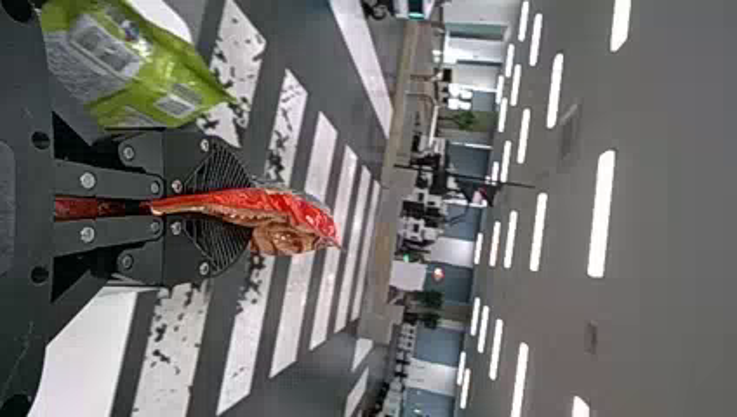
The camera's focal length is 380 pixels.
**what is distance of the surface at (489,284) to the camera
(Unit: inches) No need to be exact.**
Around 409in.

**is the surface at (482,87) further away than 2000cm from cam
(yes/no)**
No

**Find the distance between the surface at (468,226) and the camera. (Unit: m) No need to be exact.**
It's roughly 14.95m from the lens.

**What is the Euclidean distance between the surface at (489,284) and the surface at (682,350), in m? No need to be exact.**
Approximately 8.30m.

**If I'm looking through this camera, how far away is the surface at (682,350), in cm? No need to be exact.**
About 229cm from the camera.

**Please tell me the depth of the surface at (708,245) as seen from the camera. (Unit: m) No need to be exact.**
The camera is 2.21m from the surface at (708,245).

